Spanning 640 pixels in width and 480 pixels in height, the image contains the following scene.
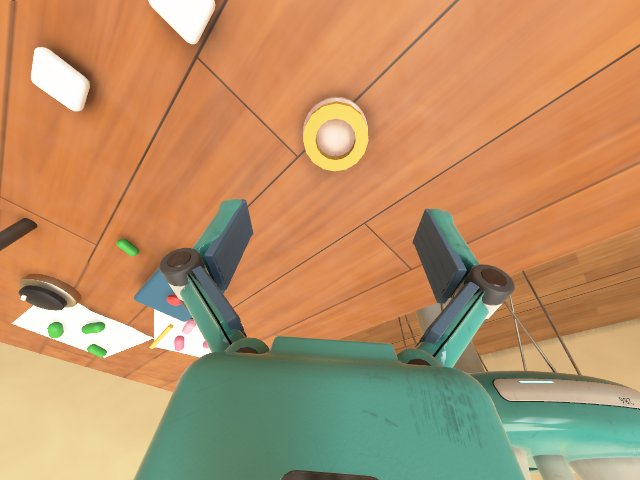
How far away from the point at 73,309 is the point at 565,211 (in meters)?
0.943

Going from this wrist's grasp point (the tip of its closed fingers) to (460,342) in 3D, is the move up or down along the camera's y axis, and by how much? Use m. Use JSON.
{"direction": "down", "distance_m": 0.045}

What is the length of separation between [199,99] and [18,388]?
2.190 m

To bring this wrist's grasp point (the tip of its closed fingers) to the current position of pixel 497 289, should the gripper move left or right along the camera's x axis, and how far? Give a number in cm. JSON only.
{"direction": "right", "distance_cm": 5.7}

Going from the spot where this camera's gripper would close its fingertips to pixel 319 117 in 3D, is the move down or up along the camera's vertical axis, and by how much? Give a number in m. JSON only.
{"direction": "up", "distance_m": 0.109}

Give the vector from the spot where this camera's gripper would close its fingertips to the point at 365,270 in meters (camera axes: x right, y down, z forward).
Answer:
(0.070, 0.064, 0.267)

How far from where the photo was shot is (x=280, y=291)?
45.8cm

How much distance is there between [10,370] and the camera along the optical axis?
1358 mm

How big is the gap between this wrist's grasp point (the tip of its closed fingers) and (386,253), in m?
0.259

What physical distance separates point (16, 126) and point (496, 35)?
0.512 metres

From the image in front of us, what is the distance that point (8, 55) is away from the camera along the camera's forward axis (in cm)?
22.9

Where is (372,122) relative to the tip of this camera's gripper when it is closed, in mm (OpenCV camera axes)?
(48, -113, 112)

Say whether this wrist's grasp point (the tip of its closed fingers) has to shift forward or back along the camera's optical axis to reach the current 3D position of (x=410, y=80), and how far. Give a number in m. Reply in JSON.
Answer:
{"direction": "forward", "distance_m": 0.086}

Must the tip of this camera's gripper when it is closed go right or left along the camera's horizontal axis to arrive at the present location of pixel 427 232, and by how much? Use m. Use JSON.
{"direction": "right", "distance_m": 0.048}

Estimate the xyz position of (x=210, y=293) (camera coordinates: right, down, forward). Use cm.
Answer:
(-3.8, 1.9, 8.2)

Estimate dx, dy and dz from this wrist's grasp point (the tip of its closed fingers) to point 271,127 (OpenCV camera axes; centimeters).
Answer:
(-6.1, -11.2, 12.2)

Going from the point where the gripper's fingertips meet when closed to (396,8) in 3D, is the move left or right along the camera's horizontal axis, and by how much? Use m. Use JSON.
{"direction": "right", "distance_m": 0.055}

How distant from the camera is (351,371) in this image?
5.2 centimetres

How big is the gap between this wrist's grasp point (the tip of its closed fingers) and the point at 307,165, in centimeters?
17.0

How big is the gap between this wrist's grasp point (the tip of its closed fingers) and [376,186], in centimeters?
18.2
